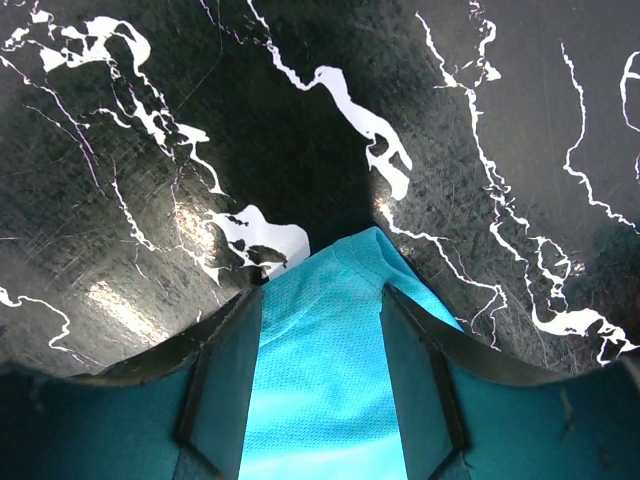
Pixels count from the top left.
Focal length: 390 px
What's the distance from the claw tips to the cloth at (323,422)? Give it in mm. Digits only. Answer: 71
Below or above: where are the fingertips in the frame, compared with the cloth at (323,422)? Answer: above
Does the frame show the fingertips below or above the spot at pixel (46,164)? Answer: below
